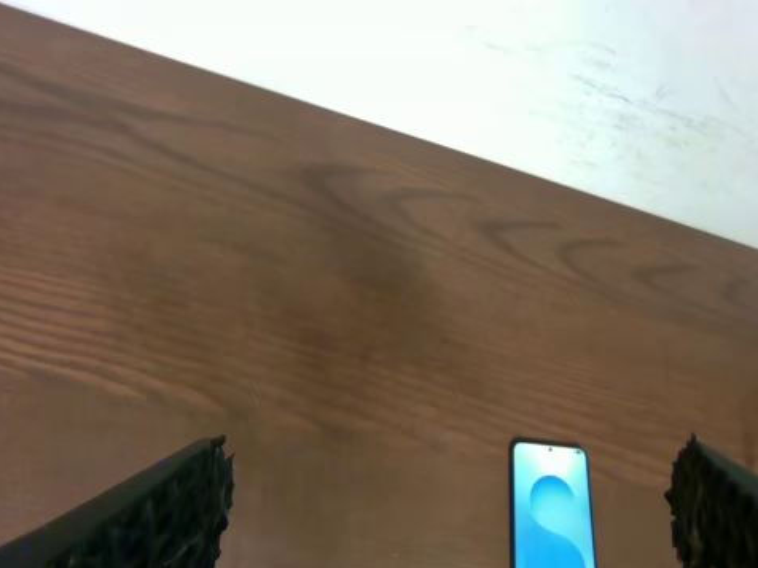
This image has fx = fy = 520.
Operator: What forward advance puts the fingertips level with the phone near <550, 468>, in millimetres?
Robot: 269 millimetres.
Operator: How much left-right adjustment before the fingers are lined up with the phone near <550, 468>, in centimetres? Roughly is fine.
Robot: 8 centimetres right.
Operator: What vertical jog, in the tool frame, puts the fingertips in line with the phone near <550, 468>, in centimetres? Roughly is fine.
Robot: 27 centimetres down.
